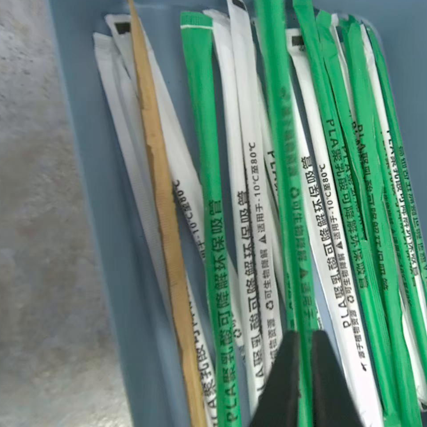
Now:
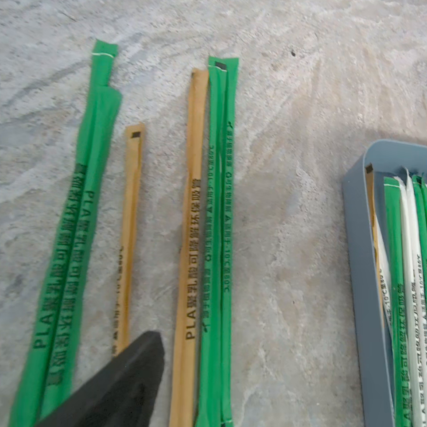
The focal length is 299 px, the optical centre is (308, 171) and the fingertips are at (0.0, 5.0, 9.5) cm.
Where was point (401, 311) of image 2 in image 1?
[216, 243]
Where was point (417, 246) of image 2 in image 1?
[250, 129]
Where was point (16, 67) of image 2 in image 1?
out of view
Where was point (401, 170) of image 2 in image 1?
out of view
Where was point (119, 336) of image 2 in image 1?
out of view
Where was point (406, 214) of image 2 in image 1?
[226, 76]
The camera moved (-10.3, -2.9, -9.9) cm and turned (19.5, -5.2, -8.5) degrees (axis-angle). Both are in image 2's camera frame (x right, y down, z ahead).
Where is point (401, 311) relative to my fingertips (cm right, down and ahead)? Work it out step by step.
Same point in image 1: (216, 243)
Lens distortion: small
Corrected for the turn = (216, 243) rotated by (-19.5, 5.2, 8.5) degrees = (215, 346)
Disparity in x = 215 - 401 = -186 px
Pixels from centre = 215 - 308 = -93 px
Depth = (focal length * move right - pixels from centre * move ahead) / disparity = (299 * (-10.3) - (-93) * (-9.9)) / (-186) = (-3079.7 - 920.7) / (-186) = -4000.4 / (-186) = 21.5 cm
Right of the camera ~ 6.7 cm
Down from the camera ~ 9.4 cm
Offset = (right, down, depth) - fingertips = (6.7, 9.4, 21.5) - (0.0, 5.0, 9.5) = (6.7, 4.4, 12.0) cm
Is that point where the fingertips would close? no
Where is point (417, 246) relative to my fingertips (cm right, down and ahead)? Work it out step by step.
Same point in image 1: (250, 129)
Lens distortion: small
Corrected for the turn = (250, 129) rotated by (-19.5, 5.2, 8.5) degrees = (277, 225)
Disparity in x = 277 - 417 = -140 px
Pixels from centre = 277 - 308 = -31 px
Depth = (focal length * move right - pixels from centre * move ahead) / disparity = (299 * (-10.3) - (-31) * (-9.9)) / (-140) = (-3079.7 - 306.9) / (-140) = -3386.6 / (-140) = 24.2 cm
Right of the camera ~ 8.8 cm
Down from the camera ~ 5.7 cm
Offset = (right, down, depth) - fingertips = (8.8, 5.7, 24.2) - (0.0, 5.0, 9.5) = (8.8, 0.7, 14.7) cm
Is that point where the fingertips would close? no
